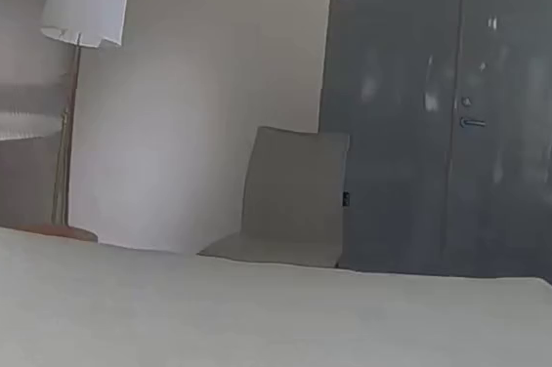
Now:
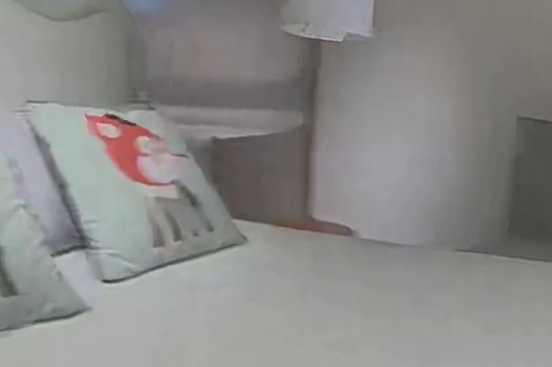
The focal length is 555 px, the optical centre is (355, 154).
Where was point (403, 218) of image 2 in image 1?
[149, 223]
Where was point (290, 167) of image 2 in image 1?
[47, 171]
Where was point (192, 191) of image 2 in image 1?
out of view
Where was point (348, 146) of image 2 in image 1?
[106, 153]
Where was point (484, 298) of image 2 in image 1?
[177, 296]
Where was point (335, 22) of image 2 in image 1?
[91, 29]
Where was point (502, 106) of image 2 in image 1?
[256, 116]
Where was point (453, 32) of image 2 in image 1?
[213, 42]
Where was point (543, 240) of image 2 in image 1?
[278, 245]
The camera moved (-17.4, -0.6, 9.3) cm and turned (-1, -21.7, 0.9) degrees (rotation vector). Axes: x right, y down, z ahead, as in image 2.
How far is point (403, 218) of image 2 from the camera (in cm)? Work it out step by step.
In image 1: (149, 223)
Lens distortion: too large to triangulate
Depth ≈ 294.4 cm
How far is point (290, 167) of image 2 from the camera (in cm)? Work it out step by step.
In image 1: (47, 171)
Lens distortion: too large to triangulate
Depth ≈ 288.2 cm
